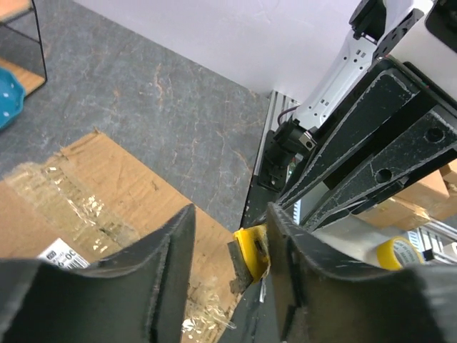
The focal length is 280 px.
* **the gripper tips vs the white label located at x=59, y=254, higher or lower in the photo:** Higher
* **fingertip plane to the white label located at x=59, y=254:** 0.9 in
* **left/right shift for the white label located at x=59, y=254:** Left by 6.0 in
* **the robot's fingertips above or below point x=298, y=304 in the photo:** Above
